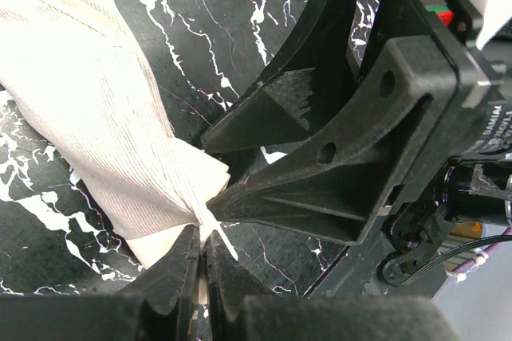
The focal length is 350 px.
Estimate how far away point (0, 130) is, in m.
0.182
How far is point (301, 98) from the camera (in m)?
0.186
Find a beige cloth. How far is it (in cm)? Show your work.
Position in the image: (57, 48)
Opposite edges: (43, 136), (142, 52)
Span in the image = √((142 − 43)² + (136 − 52)²) = 130 px
True span ≈ 6.3 cm
Distance from the camera = focal length × true span / span in the image = 350 × 6.3 / 130 = 17.0 cm
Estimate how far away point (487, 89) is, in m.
0.099
